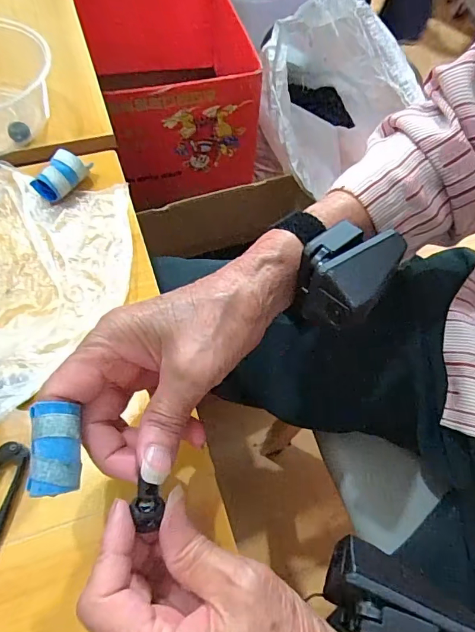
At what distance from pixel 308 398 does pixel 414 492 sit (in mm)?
117

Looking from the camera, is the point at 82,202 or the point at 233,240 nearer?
the point at 82,202

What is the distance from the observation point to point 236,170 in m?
0.86

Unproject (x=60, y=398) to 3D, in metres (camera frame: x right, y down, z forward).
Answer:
(-0.080, 0.037, 0.198)

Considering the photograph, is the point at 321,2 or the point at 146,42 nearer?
the point at 321,2

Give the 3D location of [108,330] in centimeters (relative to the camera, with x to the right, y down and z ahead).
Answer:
(-6.0, 0.7, 20.4)

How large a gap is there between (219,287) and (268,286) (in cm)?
2.7

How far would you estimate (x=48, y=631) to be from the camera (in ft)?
0.73

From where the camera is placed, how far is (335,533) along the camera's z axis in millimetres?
723

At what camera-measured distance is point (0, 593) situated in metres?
0.23

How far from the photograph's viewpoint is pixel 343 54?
75.9 centimetres

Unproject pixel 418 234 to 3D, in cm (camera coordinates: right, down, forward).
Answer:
(11.7, -5.3, 28.6)

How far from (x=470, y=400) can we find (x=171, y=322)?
8.83 inches

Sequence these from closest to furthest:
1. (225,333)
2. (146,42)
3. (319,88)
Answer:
1. (225,333)
2. (146,42)
3. (319,88)

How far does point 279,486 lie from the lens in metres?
0.74

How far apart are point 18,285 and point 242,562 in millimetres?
244

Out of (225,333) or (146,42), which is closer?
(225,333)

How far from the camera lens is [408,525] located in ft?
1.18

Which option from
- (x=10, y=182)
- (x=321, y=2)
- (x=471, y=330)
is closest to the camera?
(x=471, y=330)

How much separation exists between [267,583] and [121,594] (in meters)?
0.06

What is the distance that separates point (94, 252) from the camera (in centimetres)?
34.0

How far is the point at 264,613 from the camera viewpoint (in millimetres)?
181

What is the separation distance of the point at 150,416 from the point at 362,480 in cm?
24.7
